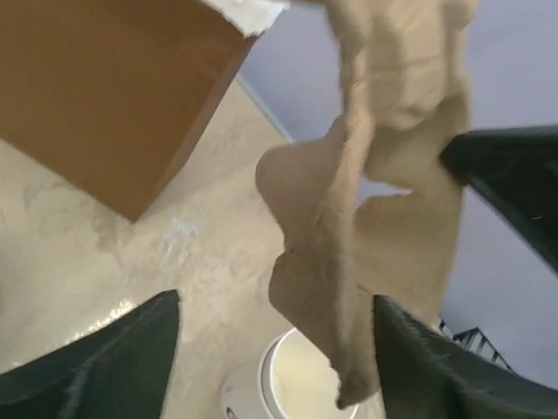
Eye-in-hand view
closer to viewer point (137,17) vs point (0,66) ... point (137,17)
point (420,19) depth ... 0.114 m
est. distance point (137,17) to point (420,19) ... 0.230 m
